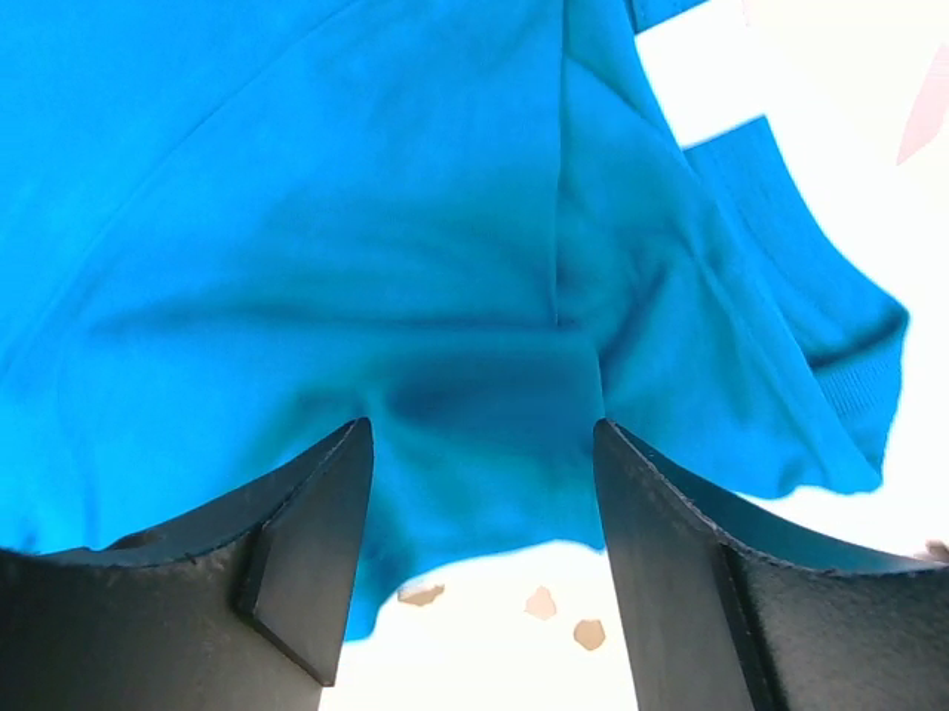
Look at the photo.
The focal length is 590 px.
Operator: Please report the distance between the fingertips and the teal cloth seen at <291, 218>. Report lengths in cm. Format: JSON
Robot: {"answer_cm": 7.0}
